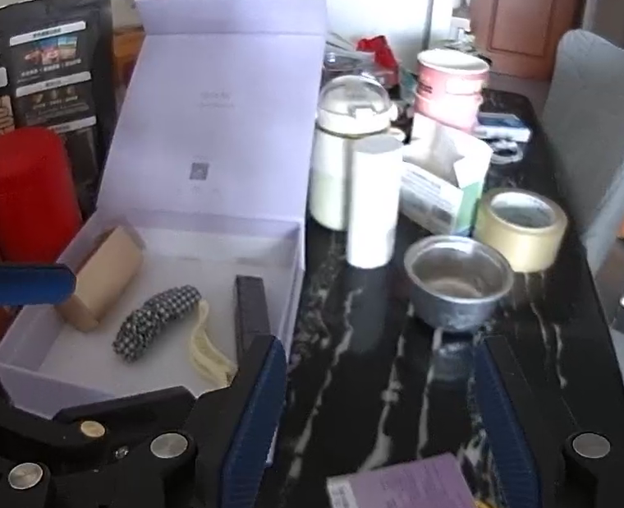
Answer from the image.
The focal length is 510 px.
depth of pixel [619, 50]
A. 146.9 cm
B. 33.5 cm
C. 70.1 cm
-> C. 70.1 cm
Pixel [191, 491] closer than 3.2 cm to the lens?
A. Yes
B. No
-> B. No
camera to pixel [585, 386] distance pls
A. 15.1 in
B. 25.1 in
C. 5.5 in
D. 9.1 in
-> A. 15.1 in
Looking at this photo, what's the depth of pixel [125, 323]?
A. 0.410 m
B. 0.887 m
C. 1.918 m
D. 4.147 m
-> A. 0.410 m
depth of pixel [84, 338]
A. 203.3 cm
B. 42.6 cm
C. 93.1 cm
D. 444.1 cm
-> B. 42.6 cm
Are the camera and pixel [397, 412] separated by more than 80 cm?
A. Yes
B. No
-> B. No
